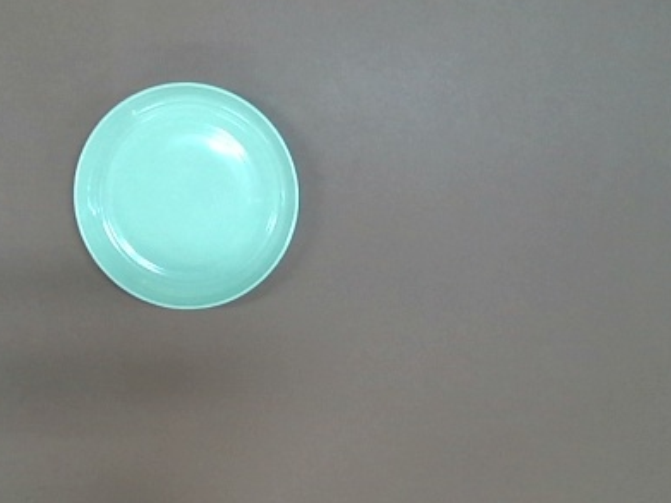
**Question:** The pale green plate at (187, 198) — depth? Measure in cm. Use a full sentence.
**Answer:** Seen from the camera, the pale green plate at (187, 198) lies at a depth of 60.5 centimeters.

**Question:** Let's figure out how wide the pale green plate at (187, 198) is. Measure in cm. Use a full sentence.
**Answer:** The true width of the pale green plate at (187, 198) is 19.8 centimeters.

